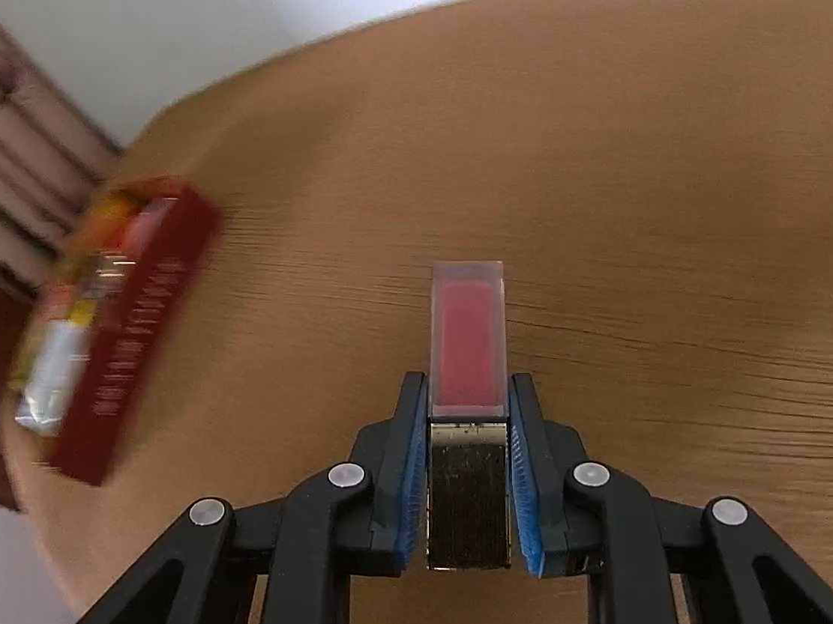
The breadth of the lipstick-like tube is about two centimetres.
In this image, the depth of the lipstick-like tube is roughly eleven centimetres.
